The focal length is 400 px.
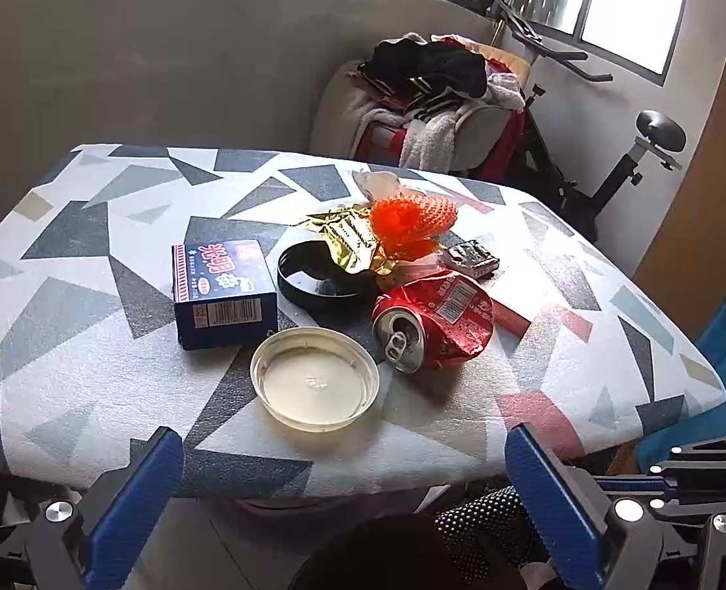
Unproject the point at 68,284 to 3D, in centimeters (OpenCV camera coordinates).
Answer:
(-27.6, -1.3, 30.2)

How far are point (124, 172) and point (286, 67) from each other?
0.90 meters

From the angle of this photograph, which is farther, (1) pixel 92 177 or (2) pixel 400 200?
(1) pixel 92 177

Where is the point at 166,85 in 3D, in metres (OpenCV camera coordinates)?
(-0.571, -0.632, 0.967)

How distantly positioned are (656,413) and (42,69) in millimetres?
1415

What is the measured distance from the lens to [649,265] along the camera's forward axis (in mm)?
939

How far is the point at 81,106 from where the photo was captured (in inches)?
32.34

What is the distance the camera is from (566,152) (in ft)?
5.10

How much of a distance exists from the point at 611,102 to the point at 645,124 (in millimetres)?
342

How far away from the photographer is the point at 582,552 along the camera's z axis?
0.209ft

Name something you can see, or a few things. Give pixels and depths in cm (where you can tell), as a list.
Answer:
- black lid [308, 277]
- white lid [316, 384]: 28.6 cm
- blue box [221, 294]: 28.2 cm
- exercise bike [635, 155]: 112.5 cm
- glove [481, 523]: 17.5 cm
- crushed red can [435, 323]: 28.7 cm

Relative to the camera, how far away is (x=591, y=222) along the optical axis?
1.32 metres

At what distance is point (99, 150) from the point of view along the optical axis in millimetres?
543

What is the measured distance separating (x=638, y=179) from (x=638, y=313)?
97.4cm

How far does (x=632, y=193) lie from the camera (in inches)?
51.71

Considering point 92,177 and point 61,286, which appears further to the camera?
point 92,177

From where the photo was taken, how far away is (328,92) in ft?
4.21

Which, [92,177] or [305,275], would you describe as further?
[92,177]
